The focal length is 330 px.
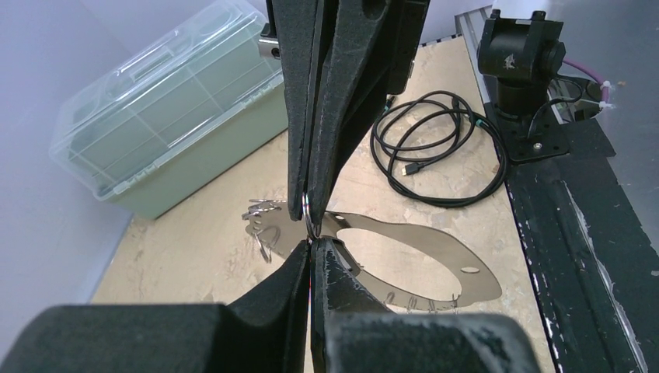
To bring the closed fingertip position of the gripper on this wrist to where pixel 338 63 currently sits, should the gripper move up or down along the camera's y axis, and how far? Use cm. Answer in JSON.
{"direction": "up", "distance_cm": 6.7}

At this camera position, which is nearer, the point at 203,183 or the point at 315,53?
the point at 315,53

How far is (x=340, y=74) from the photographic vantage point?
4.55 inches

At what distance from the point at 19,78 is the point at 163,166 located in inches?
11.83

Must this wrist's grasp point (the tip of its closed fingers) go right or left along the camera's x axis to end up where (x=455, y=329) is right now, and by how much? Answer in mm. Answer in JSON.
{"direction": "right", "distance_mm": 20}

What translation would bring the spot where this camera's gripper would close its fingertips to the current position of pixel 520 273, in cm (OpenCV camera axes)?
(21.3, 6.8, 21.9)

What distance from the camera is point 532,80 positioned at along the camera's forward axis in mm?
384

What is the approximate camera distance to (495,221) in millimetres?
410

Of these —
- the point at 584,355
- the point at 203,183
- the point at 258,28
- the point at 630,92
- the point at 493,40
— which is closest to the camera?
the point at 584,355

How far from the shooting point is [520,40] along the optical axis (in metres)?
0.370

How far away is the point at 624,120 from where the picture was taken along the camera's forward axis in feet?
1.361

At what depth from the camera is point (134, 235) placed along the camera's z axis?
0.661 metres

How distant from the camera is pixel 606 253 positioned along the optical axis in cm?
34.1

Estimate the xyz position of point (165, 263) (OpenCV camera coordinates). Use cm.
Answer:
(-29.6, 13.0, 58.2)

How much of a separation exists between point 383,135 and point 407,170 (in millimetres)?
94

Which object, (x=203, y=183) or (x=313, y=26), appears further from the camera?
(x=203, y=183)

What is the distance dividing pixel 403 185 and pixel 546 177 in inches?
7.12

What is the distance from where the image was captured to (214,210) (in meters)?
0.614

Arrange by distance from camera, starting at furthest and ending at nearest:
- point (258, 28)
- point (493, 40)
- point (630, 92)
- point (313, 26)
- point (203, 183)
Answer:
point (203, 183) > point (258, 28) > point (630, 92) > point (493, 40) > point (313, 26)

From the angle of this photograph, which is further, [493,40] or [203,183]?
[203,183]

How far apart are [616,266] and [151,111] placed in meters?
0.641

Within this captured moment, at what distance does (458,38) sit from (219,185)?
547mm

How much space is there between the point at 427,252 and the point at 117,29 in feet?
2.709

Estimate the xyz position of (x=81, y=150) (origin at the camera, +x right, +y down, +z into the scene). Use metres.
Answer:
(-0.400, -0.062, 0.523)

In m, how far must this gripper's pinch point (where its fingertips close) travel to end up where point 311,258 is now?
0.023

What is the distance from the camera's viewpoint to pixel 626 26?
1.630 feet

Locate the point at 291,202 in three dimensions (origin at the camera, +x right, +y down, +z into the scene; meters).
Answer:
(-0.017, 0.005, 0.128)
